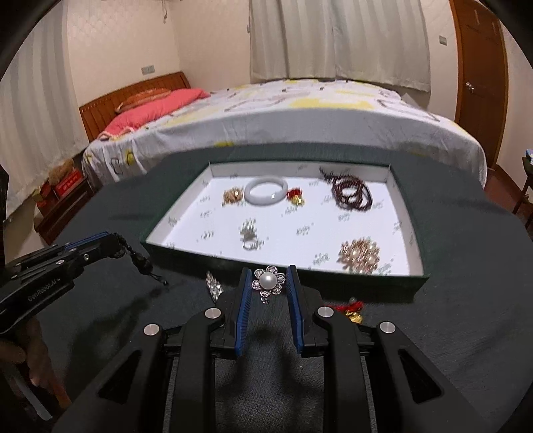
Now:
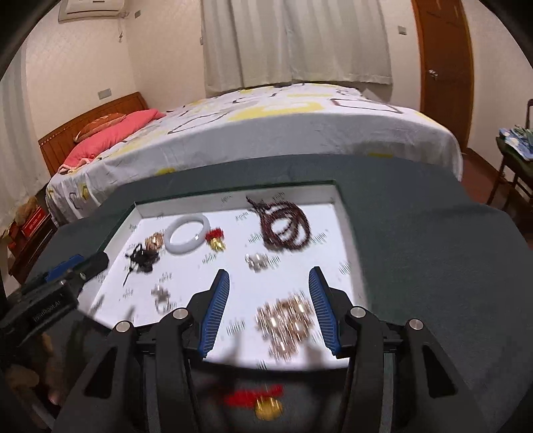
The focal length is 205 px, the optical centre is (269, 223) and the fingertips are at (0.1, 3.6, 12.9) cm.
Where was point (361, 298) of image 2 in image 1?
[412, 246]
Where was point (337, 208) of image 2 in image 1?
[390, 186]
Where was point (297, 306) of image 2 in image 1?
[369, 246]
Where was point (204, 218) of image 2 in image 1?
[282, 180]
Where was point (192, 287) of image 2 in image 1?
[278, 230]
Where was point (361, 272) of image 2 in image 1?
[413, 230]
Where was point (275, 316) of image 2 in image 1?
[354, 250]
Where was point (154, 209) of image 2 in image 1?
[228, 170]
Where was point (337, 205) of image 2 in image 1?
[389, 184]
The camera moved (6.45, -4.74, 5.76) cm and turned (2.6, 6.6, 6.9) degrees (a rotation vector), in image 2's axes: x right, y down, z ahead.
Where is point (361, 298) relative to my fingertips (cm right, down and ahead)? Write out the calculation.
Match in image 1: (412, 246)
Lens distortion: too large to triangulate
Depth by eye ≈ 14.5 cm
Right of the camera ≈ 7.4 cm
Down from the camera ≈ 6.1 cm
From the fingertips = (right, down, depth) − fingertips = (7.4, 6.1, 14.5) − (0.1, 3.6, 12.9) = (7.3, 2.5, 1.6) cm
Is that point where the fingertips would close? no
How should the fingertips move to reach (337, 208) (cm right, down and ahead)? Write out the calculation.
Match in image 1: (390, 186)
Lens distortion: too large to triangulate
Depth by eye ≈ 24.1 cm
Right of the camera ≈ 8.4 cm
Down from the camera ≈ -1.9 cm
From the fingertips = (right, down, depth) − fingertips = (8.4, -1.9, 24.1) − (0.1, 3.6, 12.9) = (8.3, -5.5, 11.2) cm
Is that point where the fingertips would close? no
